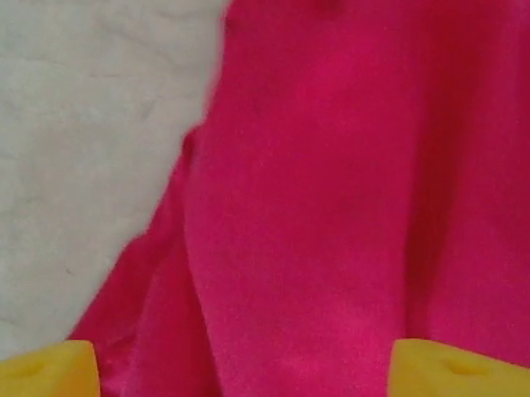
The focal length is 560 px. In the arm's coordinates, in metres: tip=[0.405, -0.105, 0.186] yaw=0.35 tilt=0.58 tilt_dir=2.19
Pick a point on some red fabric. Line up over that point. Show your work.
Red fabric: pixel (436, 153)
Where the gripper would land: (294, 285)
Offset right in the image ≈ 0.055 m
Offset up in the image ≈ 0.048 m
Image right, in the arm's axes = (cos(yaw), sin(yaw)) = (cos(0.35), sin(0.35)) = (0.939, 0.343)
Image up, in the arm's axes = (-sin(yaw), cos(yaw)) = (-0.343, 0.939)
Move = offset right × image right + offset up × image up = 0.055 × (0.939, 0.343) + 0.048 × (-0.343, 0.939) = (0.035, 0.064) m
Target = tip + move = (0.405, -0.105) + (0.035, 0.064) = (0.440, -0.041) m
Length of the move = √(0.035² + 0.064²) = 0.073 m
Lined up already (within 0.02 m)? 0.073 ≥ 0.02, so no
